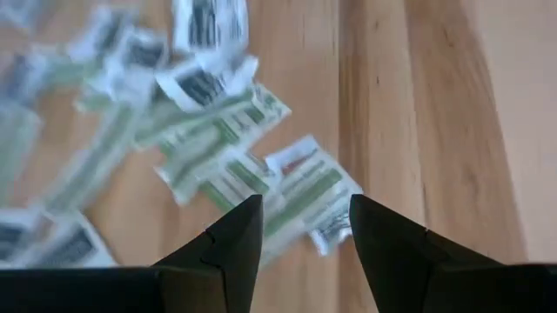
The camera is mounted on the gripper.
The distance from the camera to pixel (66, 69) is 20.9 cm.
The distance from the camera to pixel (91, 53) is 21.0 cm.
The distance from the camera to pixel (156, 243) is 15.6 cm.
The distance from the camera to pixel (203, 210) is 15.9 cm.
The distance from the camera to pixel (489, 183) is 14.5 cm.
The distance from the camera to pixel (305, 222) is 14.9 cm.
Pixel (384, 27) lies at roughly 18.7 cm from the camera.
